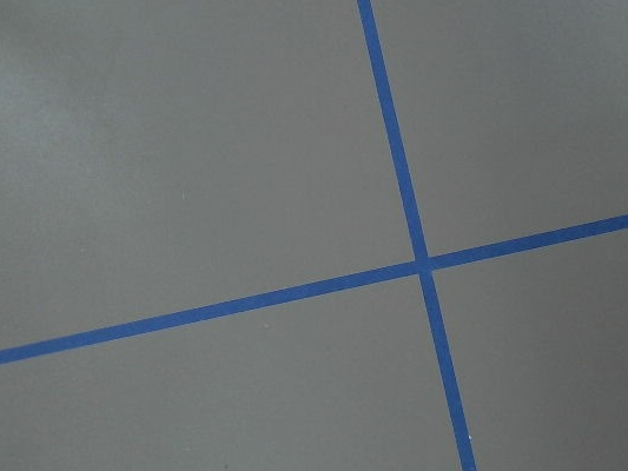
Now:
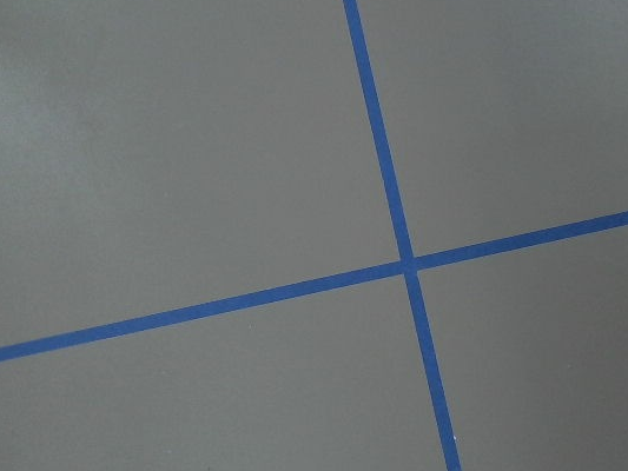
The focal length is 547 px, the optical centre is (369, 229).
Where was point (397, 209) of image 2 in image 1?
[412, 209]
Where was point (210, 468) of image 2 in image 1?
[227, 465]
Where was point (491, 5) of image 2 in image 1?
[506, 4]
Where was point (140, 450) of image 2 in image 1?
[159, 447]
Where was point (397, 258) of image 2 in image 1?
[412, 258]
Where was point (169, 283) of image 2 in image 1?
[186, 282]
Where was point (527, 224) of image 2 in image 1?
[542, 224]
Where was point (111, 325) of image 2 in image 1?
[129, 324]
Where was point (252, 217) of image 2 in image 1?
[268, 217]
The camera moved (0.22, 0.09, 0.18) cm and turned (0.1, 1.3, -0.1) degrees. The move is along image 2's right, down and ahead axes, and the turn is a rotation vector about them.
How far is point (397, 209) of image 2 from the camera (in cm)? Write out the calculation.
Match in image 1: (412, 209)
Lens distortion: small
With the camera's turn undone = (412, 209) rotated by (-0.1, -1.3, 0.1) degrees = (400, 210)
Parallax in x = 400 − 397 = 3 px, too small to triangulate
Depth by eye ≈ 42.1 cm
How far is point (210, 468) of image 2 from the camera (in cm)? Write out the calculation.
Match in image 1: (227, 465)
Lens distortion: small
With the camera's turn undone = (227, 465) rotated by (-0.1, -1.3, 0.1) degrees = (213, 467)
Parallax in x = 213 − 210 = 3 px, too small to triangulate
Depth by eye ≈ 40.9 cm
